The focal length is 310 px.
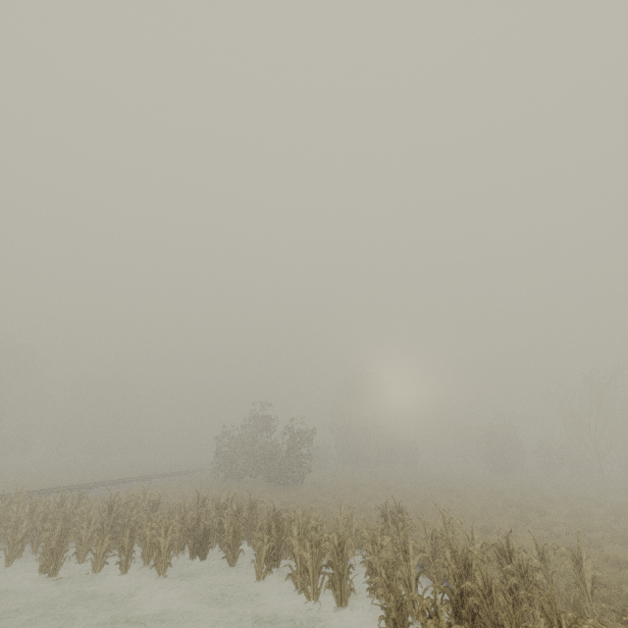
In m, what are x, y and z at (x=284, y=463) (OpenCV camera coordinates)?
(-2.42, 12.10, 25.39)

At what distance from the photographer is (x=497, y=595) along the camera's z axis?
5859 mm

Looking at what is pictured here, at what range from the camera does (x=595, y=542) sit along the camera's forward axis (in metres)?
10.9

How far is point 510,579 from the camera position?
651 centimetres

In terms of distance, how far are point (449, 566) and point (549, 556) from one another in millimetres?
2994

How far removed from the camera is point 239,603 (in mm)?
8461

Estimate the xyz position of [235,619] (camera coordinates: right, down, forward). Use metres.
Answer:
(-1.93, 7.57, 7.78)

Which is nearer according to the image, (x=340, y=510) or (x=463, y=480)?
(x=340, y=510)

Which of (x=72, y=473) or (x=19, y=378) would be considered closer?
(x=72, y=473)

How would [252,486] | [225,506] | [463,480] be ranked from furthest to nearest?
1. [463,480]
2. [252,486]
3. [225,506]

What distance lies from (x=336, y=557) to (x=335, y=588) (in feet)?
2.16

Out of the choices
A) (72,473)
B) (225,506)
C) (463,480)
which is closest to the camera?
(225,506)

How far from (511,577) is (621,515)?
14429 millimetres

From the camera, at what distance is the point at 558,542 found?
432 inches

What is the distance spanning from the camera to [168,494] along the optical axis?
21.9m

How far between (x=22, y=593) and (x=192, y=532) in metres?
4.56

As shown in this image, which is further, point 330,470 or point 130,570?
point 330,470

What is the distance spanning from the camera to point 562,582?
8000 mm
